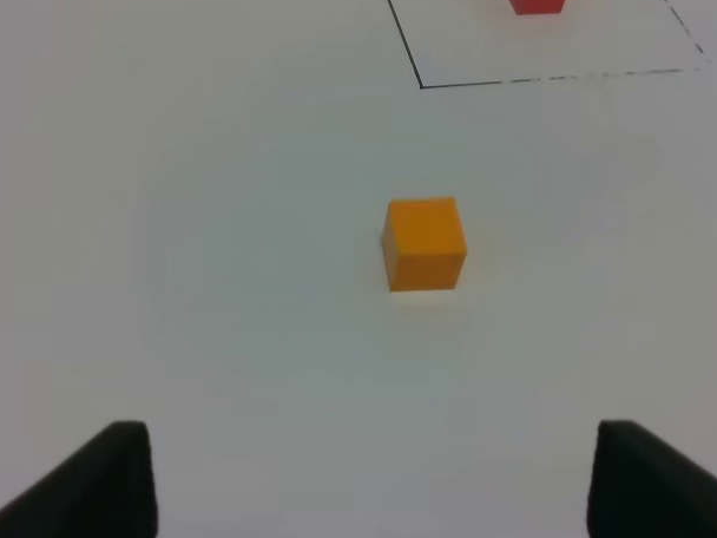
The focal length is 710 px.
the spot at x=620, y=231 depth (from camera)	44cm
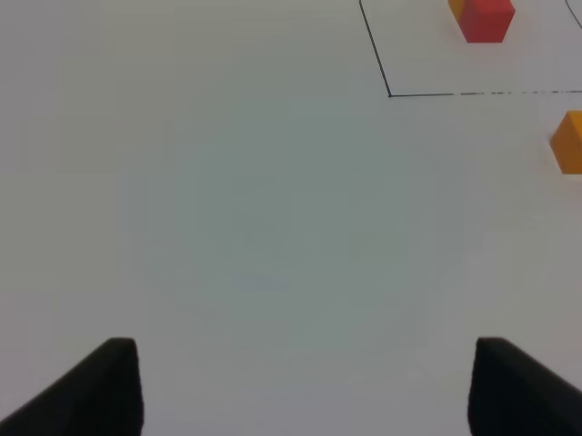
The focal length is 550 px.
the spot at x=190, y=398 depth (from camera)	32cm
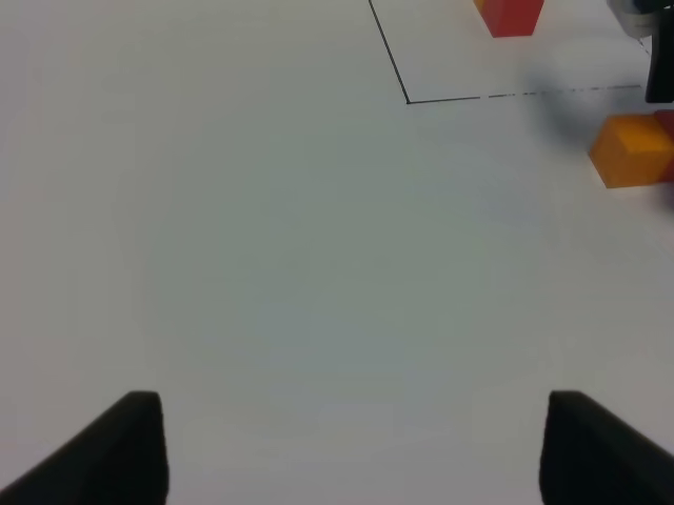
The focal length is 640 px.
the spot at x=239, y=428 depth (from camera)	34cm
